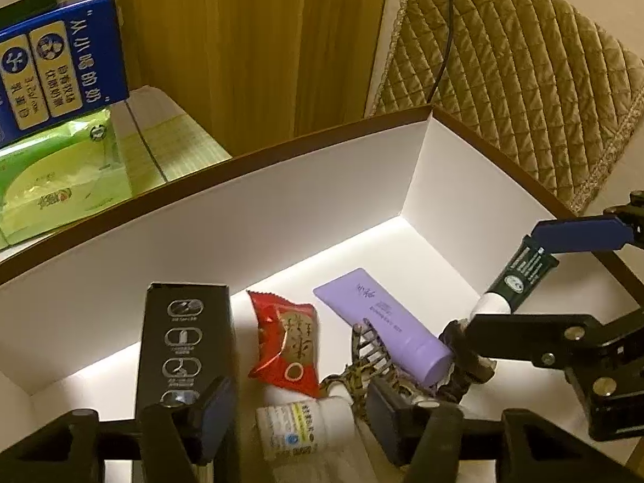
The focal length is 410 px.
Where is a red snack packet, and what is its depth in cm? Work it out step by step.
Pixel: (285, 344)
Edge pixels: (258, 345), (318, 344)
Apparent size = sqrt((318 - 258)^2 + (345 - 344)^2) = 60 px
True size ≈ 3.9 cm
Depth = focal length * true size / apparent size = 410 * 3.9 / 60 = 26.6 cm
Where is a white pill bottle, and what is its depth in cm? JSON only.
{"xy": [304, 429], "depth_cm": 20.0}
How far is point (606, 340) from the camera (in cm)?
10.1
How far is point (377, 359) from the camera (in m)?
0.209
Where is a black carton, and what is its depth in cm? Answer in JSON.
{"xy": [186, 333], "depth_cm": 18.9}
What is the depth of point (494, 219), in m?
0.268
